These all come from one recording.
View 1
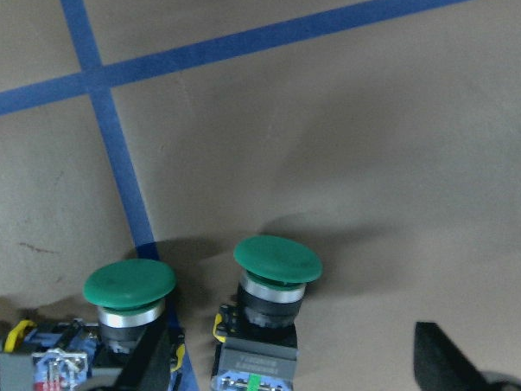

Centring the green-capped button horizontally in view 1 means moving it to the right.
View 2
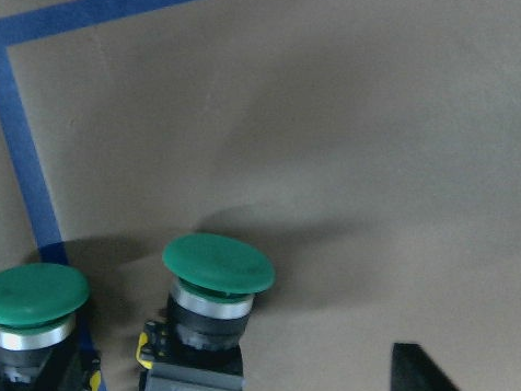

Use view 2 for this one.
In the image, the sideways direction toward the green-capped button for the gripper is left.
